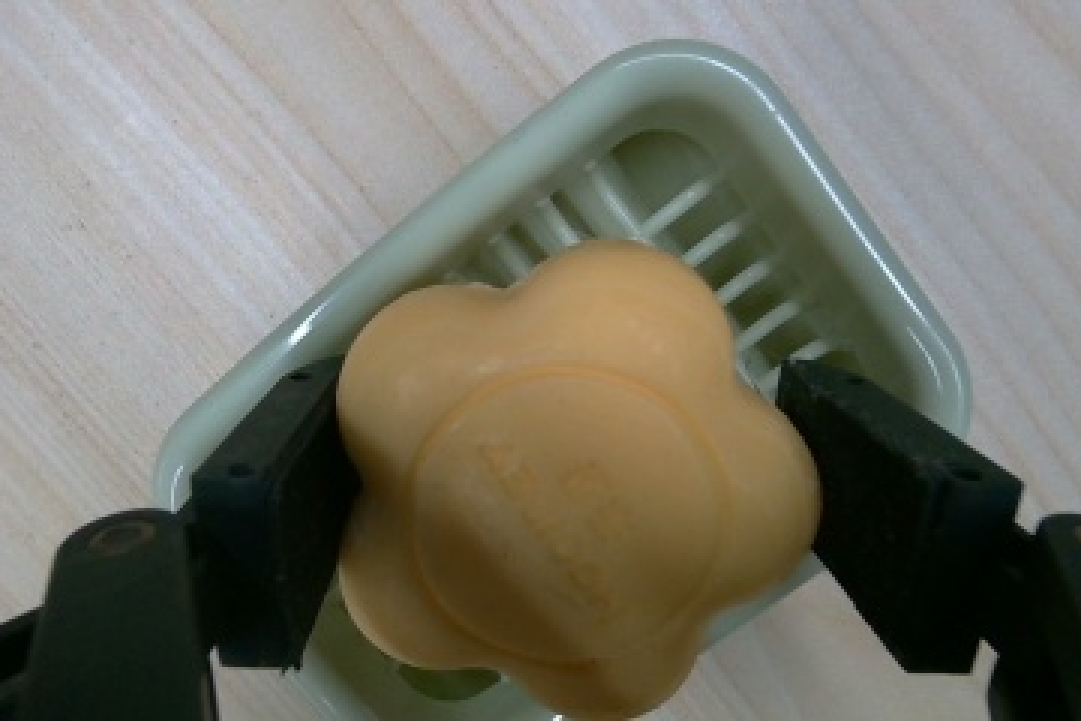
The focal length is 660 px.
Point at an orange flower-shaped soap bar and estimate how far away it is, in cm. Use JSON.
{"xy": [587, 503], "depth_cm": 7.2}
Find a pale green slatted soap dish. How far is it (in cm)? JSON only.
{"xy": [668, 157], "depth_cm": 11.2}
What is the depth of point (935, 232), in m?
0.129
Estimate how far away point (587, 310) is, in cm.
7.4
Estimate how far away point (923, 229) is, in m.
0.129
